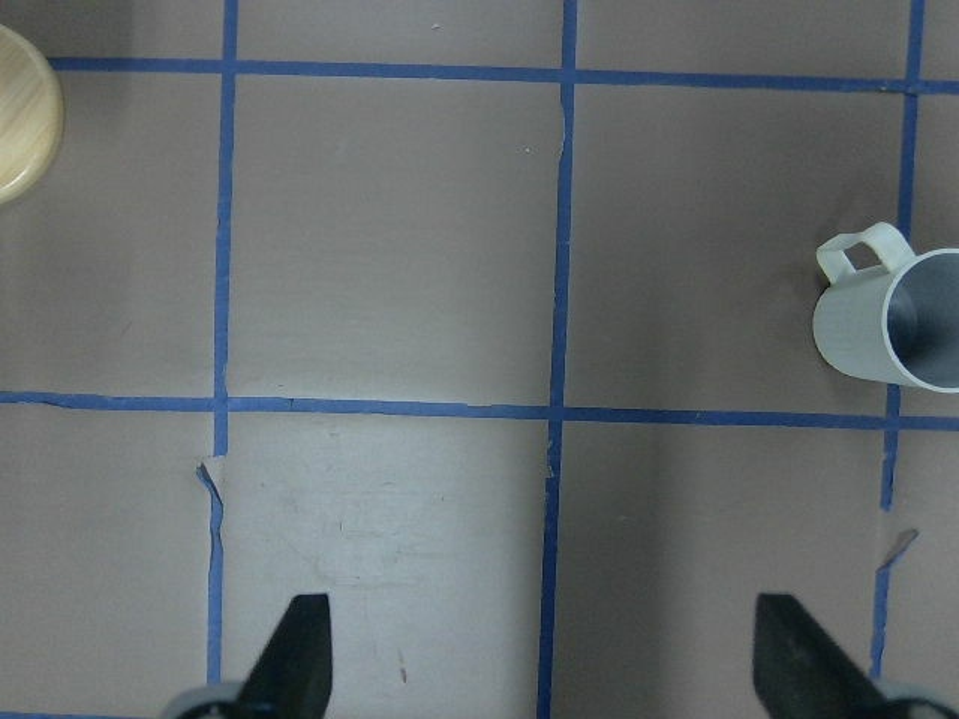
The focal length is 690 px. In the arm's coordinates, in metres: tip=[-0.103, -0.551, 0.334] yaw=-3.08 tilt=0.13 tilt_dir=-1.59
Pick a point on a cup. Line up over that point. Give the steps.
Cup: at (863, 337)
Where the gripper would land: (501, 449)
Error right in the image ≈ 0.221 m
Error up in the image ≈ 0.071 m
Image right, in the arm's axes = (cos(yaw), sin(yaw)) = (cos(-3.08), sin(-3.08)) = (-0.998, -0.062)
Image up, in the arm's axes = (-sin(yaw), cos(yaw)) = (0.062, -0.998)
Move = error right × image right + error up × image up = 0.221 × (-0.998, -0.062) + 0.071 × (0.062, -0.998) = (-0.216, -0.085) m
Goal = tip + move = (-0.103, -0.551) + (-0.216, -0.085) = (-0.319, -0.636) m
Length of the move = √((-0.216)² + (-0.085)²) = 0.232 m
Lined up before moving (within 0.02 m)? 0.232 ≥ 0.02, so no
